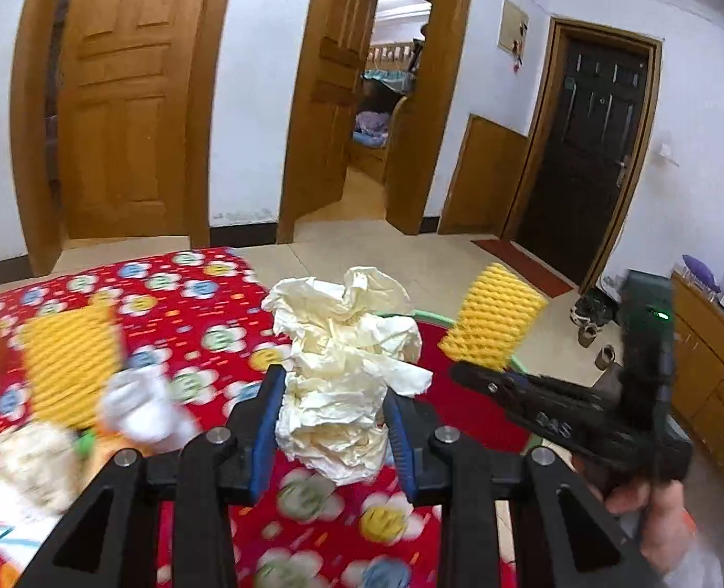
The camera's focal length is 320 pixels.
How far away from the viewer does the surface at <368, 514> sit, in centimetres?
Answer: ~17.1 centimetres
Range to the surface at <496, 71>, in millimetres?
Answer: ~1654 millimetres
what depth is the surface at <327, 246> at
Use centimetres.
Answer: ~172.8 centimetres
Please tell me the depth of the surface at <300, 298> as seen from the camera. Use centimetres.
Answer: ~12.0 centimetres
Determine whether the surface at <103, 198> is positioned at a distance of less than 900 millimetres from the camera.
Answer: no
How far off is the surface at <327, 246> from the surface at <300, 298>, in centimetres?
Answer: ~163.7 centimetres
